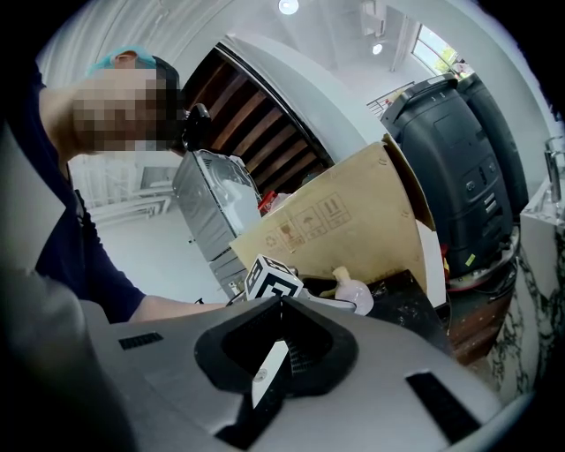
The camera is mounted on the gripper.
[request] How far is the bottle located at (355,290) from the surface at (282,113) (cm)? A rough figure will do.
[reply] 178 cm
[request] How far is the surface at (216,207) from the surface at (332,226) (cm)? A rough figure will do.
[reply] 76 cm
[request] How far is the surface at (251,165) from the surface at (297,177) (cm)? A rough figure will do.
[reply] 82 cm
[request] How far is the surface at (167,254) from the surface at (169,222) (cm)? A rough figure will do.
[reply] 61 cm
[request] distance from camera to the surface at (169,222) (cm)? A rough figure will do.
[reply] 200 cm
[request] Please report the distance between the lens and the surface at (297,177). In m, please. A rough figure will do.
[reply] 2.23 m
